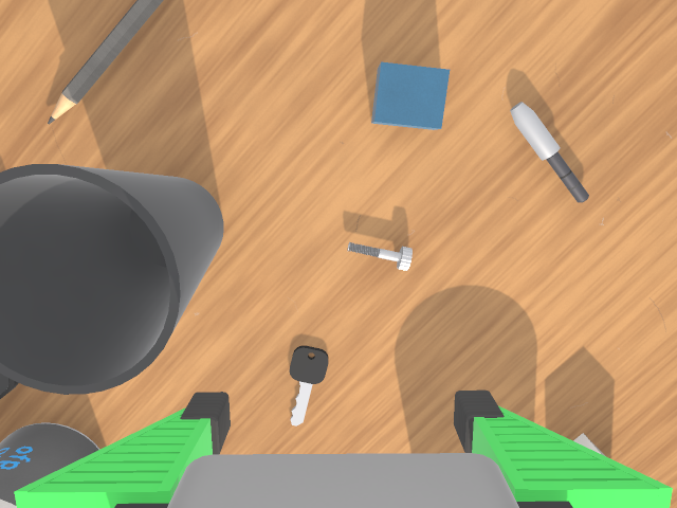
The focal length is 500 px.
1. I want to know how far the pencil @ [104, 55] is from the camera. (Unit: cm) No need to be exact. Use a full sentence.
Relative to the camera, the pencil @ [104, 55] sits at a depth of 23 centimeters.
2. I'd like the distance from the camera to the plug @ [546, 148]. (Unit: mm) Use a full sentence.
The plug @ [546, 148] is at a depth of 240 millimeters.
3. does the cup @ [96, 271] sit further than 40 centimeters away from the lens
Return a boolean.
False
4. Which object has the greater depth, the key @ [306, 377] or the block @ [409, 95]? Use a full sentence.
From the camera's viewpoint, the farther of the key @ [306, 377] and the block @ [409, 95] is the key.
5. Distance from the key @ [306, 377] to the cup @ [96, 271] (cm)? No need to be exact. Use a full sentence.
The actual distance between the cup @ [96, 271] and the key @ [306, 377] is close to 12 centimeters.
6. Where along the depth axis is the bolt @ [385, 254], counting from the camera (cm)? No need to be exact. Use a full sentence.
The depth of the bolt @ [385, 254] is 25 centimeters.
